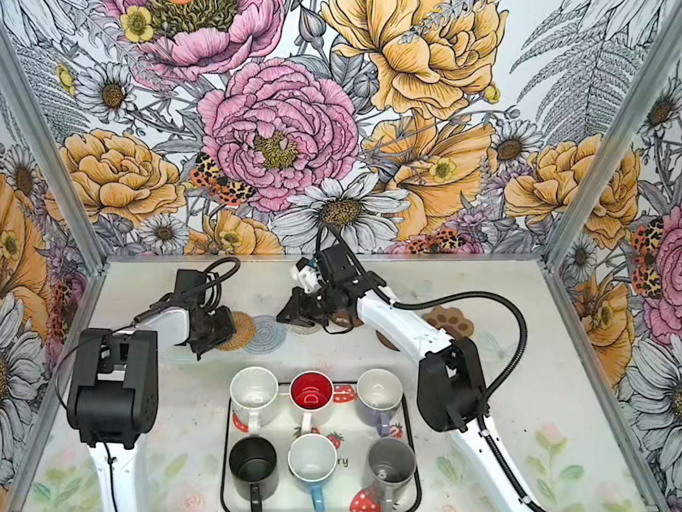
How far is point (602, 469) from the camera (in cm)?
90.0
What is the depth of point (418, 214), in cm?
119.1
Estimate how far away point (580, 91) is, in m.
0.961
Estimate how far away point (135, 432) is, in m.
0.576
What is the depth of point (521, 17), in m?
0.858
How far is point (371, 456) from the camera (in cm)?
79.0
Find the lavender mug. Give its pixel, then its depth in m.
(379, 394), 0.966 m
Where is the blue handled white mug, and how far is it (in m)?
(312, 458), 0.859 m
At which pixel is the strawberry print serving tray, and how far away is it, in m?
(341, 466), 0.892 m
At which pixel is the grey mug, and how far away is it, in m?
(391, 464), 0.860 m
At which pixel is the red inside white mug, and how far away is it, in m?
(311, 392), 0.965 m
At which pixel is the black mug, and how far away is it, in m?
(253, 464), 0.875 m
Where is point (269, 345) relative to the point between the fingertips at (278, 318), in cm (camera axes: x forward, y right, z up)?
1.2, -2.2, -5.9
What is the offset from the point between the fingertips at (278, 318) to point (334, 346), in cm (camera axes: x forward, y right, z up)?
1.6, 12.3, -6.3
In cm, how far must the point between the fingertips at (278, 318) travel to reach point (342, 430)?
27.9
